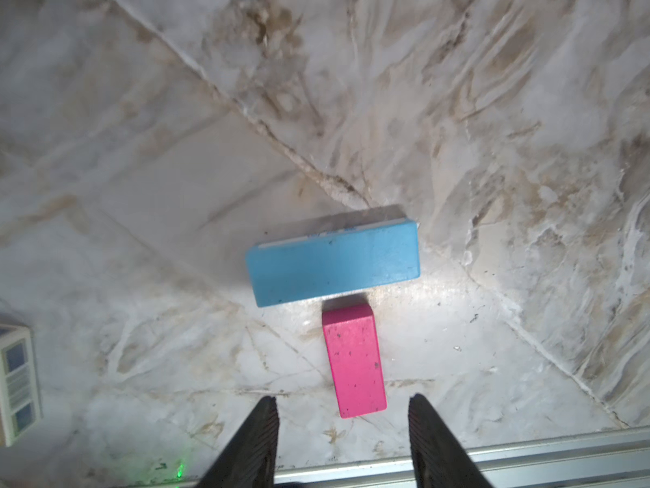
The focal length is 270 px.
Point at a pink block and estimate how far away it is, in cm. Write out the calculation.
Pixel: (347, 324)
Edge pixels: (345, 308), (366, 413)
Apparent size = √((366 − 345)² + (413 − 308)²) = 107 px
Real size ≈ 6.1 cm
Depth = focal length × real size ÷ apparent size = 270 × 6.1 ÷ 107 = 15.4 cm
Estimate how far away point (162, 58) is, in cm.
12.1
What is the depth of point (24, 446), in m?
0.165
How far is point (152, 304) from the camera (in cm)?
14.9
